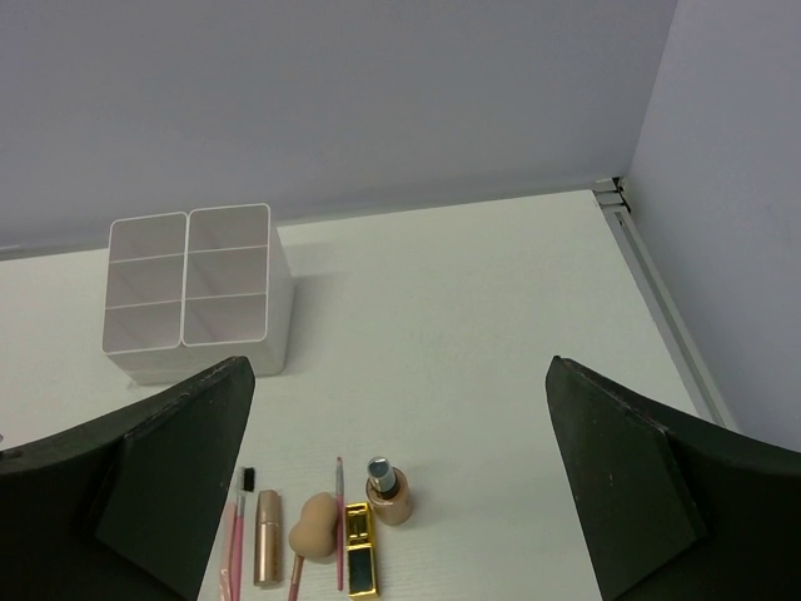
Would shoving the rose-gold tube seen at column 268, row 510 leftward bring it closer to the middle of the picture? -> no
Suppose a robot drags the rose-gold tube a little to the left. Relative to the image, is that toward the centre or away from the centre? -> away from the centre
